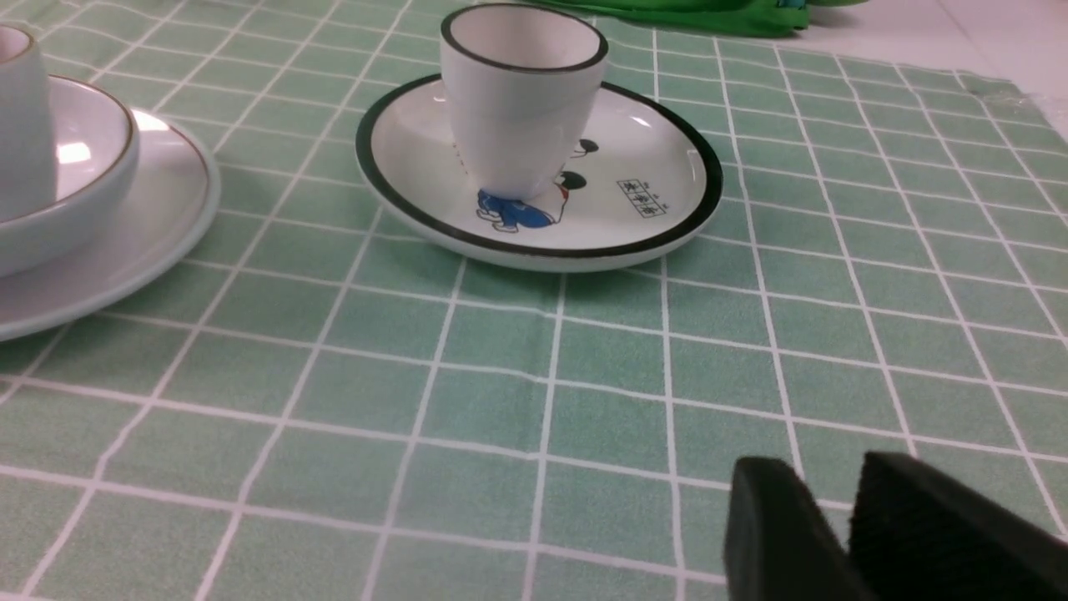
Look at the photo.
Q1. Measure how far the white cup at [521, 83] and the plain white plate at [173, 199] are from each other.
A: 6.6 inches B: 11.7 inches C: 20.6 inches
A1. A: 6.6 inches

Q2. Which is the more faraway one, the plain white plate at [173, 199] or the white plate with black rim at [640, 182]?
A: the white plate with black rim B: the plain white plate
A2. A: the white plate with black rim

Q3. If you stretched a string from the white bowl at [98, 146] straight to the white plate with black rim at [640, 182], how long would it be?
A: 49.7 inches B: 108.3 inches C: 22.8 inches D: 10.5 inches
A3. D: 10.5 inches

